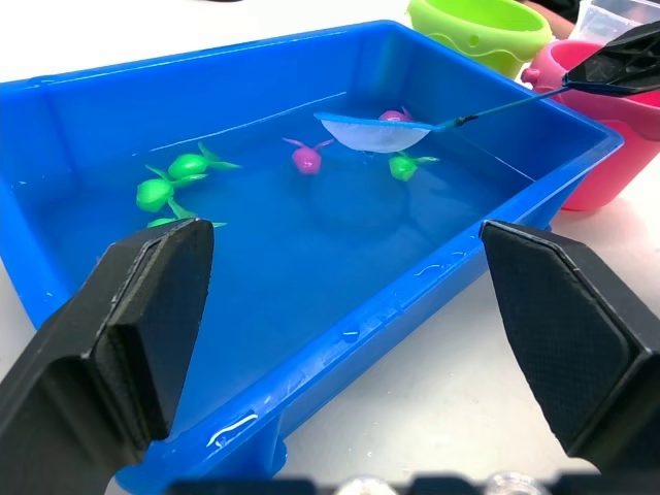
Could you check which is nearer to the camera, the spot at pixel (649,150) or the spot at pixel (444,261)? Answer: The spot at pixel (444,261) is in front.
For my depth test, please say which of the spot at pixel (543,322) and the spot at pixel (309,34) is the farther object. Answer: The spot at pixel (309,34).
Determine whether the spot at pixel (101,287) or the spot at pixel (39,262) is closer to the camera. Answer: the spot at pixel (101,287)
From where this photo was taken, how far away is the spot at pixel (523,254), in inches? A rough figure will do. Answer: Maybe 3 inches.
how far is it the spot at pixel (309,34) to the spot at pixel (649,150)
(Unit: inches) A rough figure will do. Answer: About 10 inches apart.
